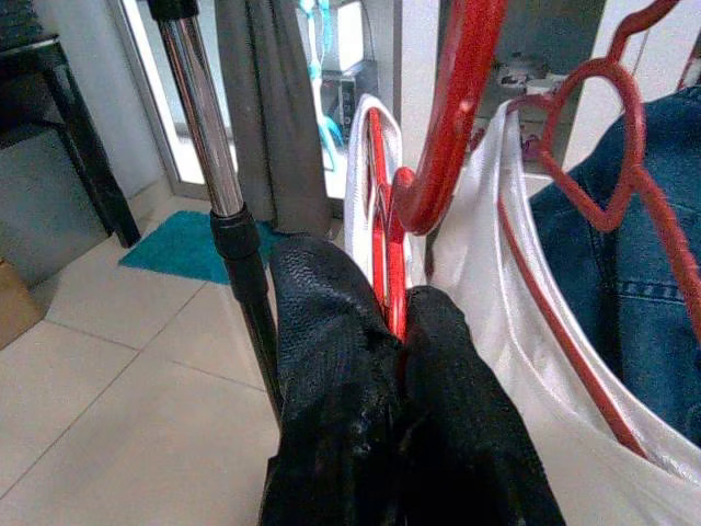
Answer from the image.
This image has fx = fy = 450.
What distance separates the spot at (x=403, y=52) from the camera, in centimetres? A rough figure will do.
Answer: Roughly 75cm from the viewpoint.
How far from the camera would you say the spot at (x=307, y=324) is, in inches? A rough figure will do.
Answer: It's about 3in away.
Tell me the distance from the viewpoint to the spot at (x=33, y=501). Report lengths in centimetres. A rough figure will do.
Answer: 86cm, roughly.
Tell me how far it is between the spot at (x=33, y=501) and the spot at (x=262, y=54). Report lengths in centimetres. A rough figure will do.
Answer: Somewhere around 106cm.
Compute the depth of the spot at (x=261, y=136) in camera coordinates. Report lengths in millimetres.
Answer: Close to 1162mm.
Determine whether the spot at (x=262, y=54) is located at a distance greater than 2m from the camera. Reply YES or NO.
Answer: NO.
